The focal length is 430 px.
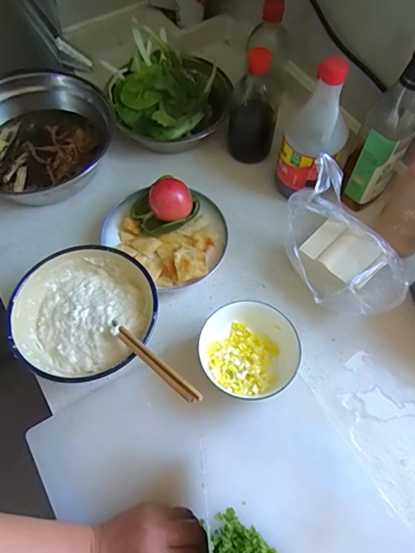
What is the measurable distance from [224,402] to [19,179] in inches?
18.57

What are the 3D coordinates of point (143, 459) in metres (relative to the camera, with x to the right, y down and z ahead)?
(-0.074, 0.210, 0.490)

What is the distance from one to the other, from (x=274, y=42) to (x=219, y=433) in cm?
59.5

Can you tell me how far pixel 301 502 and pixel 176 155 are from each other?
21.88 inches

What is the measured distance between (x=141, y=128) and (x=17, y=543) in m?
0.59

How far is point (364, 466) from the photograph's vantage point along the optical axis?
1.643 feet

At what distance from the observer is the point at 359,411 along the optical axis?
0.53 m

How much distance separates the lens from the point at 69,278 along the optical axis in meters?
0.57

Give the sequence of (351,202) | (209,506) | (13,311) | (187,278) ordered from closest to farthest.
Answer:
1. (209,506)
2. (13,311)
3. (187,278)
4. (351,202)

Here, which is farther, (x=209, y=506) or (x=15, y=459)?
(x=15, y=459)

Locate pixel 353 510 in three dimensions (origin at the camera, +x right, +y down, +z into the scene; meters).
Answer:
(0.163, 0.262, 0.476)

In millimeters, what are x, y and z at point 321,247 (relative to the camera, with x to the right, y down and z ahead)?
(150, -38, 558)

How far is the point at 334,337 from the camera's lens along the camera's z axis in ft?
1.91

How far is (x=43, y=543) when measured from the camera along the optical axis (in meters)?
0.37

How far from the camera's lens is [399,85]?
0.52m

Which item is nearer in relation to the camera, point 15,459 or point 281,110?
point 281,110

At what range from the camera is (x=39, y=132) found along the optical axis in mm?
740

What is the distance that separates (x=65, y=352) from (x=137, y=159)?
0.36 metres

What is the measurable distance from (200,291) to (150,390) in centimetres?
15.5

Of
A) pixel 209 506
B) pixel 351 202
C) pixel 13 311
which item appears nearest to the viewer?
pixel 209 506

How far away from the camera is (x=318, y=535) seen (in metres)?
0.47

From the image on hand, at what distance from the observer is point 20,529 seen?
1.197 feet

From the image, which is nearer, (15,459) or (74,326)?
(74,326)
